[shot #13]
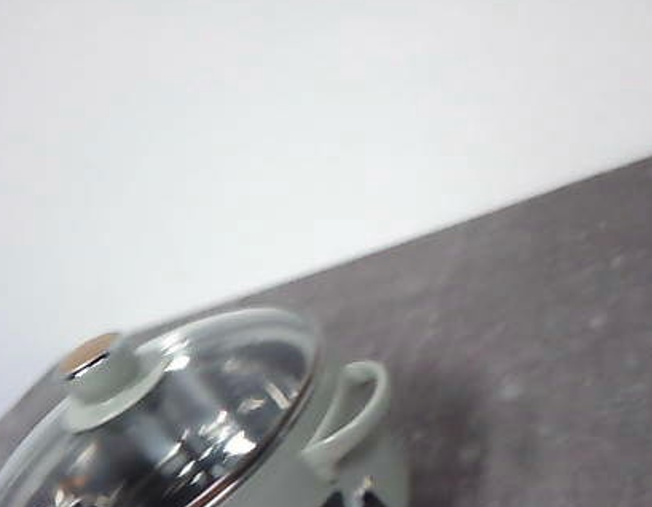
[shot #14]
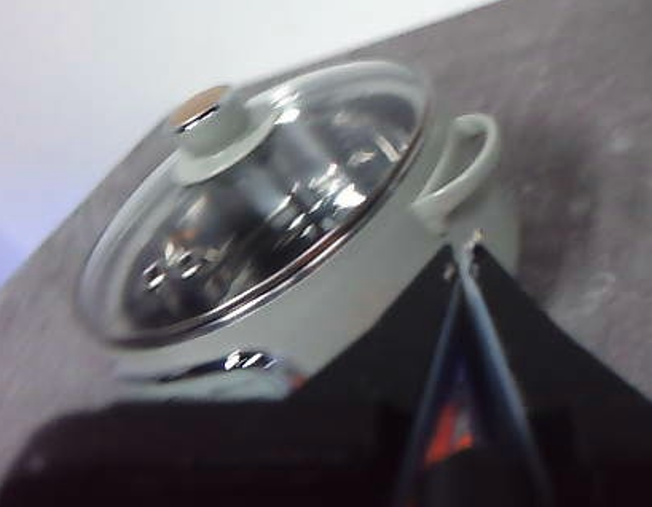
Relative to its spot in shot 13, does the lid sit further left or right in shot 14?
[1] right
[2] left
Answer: [1] right
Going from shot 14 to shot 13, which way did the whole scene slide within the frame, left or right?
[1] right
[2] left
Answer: [2] left
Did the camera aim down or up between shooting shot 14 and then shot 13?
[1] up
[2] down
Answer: [1] up
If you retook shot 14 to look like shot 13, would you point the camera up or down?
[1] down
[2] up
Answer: [2] up
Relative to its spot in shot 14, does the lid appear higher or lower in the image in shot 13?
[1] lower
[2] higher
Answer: [1] lower
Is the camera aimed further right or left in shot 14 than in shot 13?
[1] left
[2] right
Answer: [1] left
